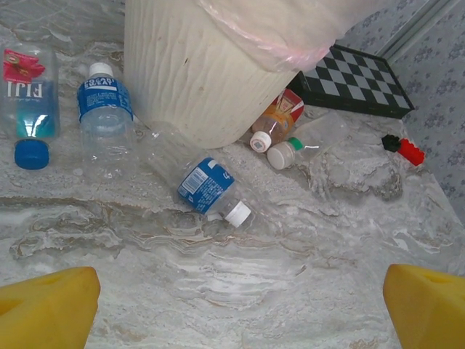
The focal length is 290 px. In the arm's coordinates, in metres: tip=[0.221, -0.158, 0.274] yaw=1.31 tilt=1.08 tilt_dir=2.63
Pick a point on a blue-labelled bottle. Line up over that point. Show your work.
Blue-labelled bottle: at (30, 109)
Spot straight below the gripper: (136, 333)
Gap right in the image ≈ -0.156 m
Gap up in the image ≈ 0.201 m
Image right, in the arm's axes = (cos(yaw), sin(yaw)) = (cos(1.31), sin(1.31)) = (0.258, 0.966)
Image up, in the arm's axes = (-sin(yaw), cos(yaw)) = (-0.966, 0.258)
Move = gap right × image right + gap up × image up = -0.156 × (0.258, 0.966) + 0.201 × (-0.966, 0.258) = (-0.234, -0.099) m
Target = tip + move = (0.221, -0.158) + (-0.234, -0.099) = (-0.013, -0.257) m
Distance to move = √((-0.234)² + (-0.099)²) = 0.254 m
Lined up already (within 0.02 m)? 0.254 ≥ 0.02, so no
